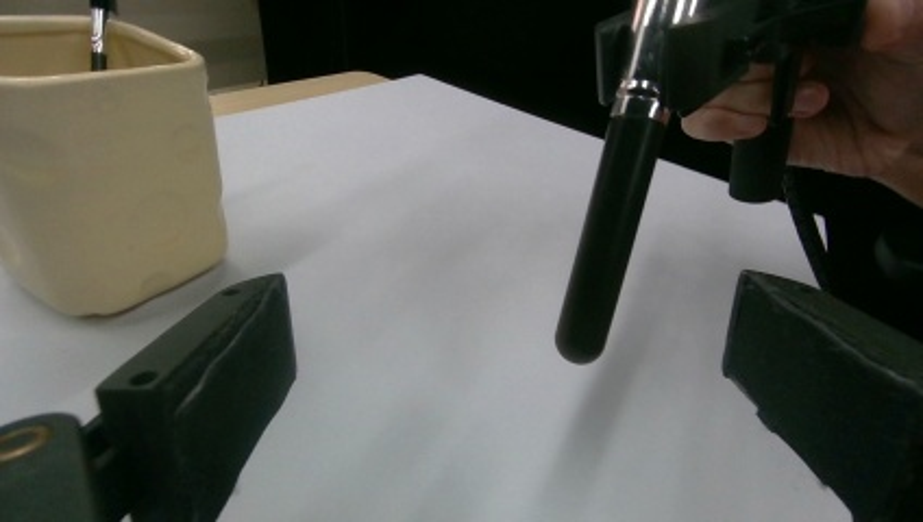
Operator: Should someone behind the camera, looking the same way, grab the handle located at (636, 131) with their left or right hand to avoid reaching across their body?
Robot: right
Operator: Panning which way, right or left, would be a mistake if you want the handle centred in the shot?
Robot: left
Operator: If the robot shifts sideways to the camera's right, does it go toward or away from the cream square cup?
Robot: away from
